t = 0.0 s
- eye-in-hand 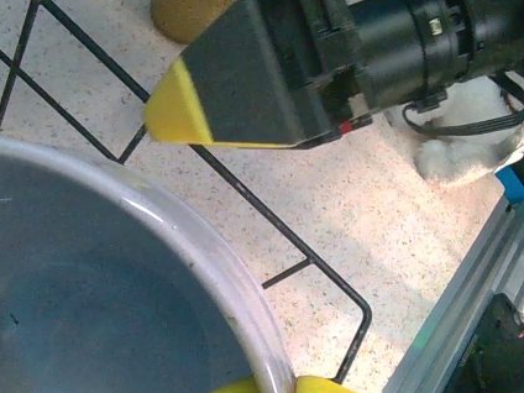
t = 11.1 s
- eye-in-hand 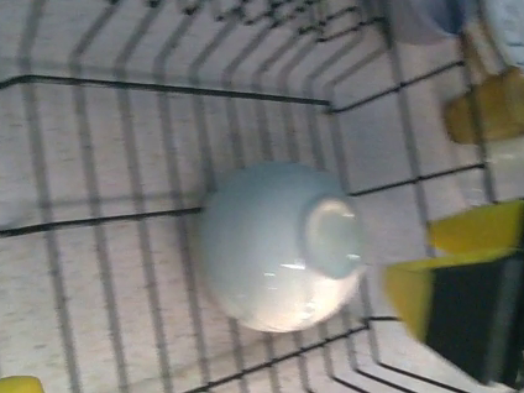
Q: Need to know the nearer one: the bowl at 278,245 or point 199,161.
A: the bowl at 278,245
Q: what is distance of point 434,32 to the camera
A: 45.3cm
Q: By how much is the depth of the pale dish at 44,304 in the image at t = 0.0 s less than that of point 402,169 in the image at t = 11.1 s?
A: 34.3cm
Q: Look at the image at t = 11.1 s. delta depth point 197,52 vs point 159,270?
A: 4.9cm
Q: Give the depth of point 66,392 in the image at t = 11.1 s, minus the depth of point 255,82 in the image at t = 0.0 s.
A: 7.6cm
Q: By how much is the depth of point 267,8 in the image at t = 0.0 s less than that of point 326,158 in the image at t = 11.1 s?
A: 22.7cm
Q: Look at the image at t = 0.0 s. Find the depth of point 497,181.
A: 63.0cm
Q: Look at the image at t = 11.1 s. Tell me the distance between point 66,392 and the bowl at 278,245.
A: 14.4cm
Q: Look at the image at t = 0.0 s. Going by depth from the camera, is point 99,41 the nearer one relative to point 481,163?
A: yes
